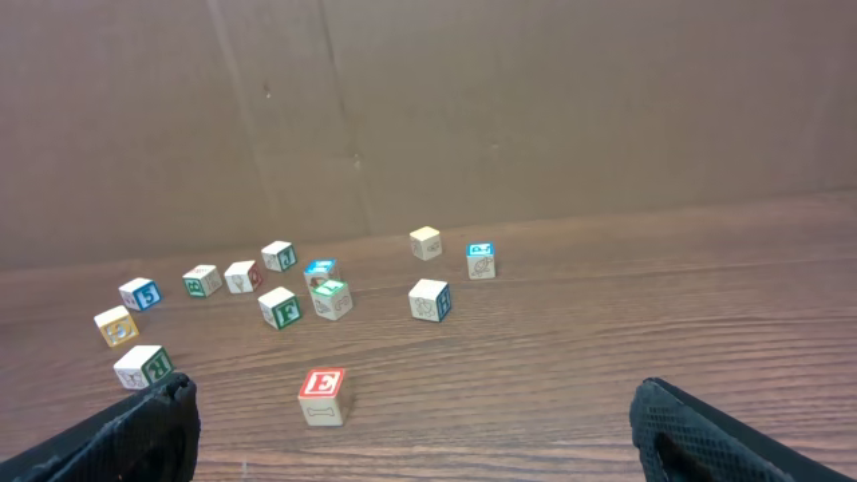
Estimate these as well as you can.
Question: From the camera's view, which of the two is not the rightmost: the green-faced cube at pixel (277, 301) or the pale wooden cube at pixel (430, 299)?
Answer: the green-faced cube

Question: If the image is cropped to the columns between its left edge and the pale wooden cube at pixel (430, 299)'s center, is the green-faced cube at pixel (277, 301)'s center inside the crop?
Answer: yes

